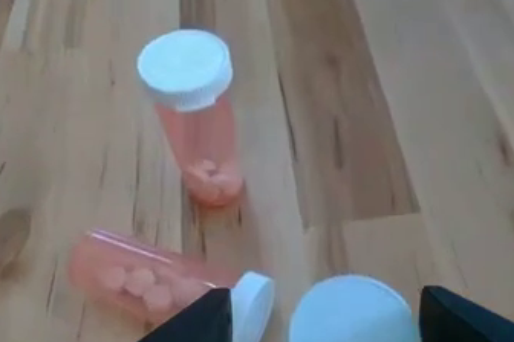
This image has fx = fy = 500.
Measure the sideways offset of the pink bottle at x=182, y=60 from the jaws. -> 4.0 cm left
